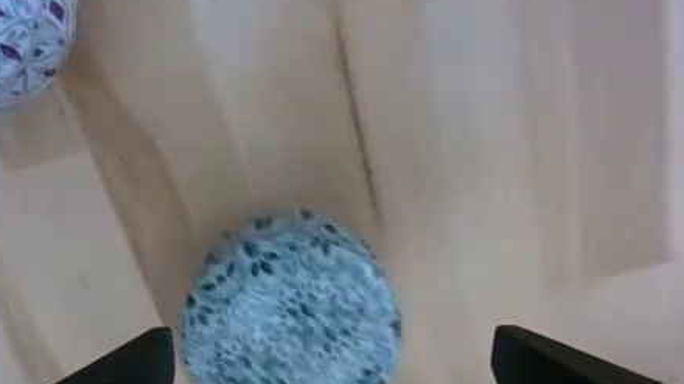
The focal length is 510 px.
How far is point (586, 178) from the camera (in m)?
0.163
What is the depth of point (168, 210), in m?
0.167
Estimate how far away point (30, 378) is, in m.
0.191
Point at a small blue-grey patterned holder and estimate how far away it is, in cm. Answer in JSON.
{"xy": [294, 317], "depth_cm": 13.8}
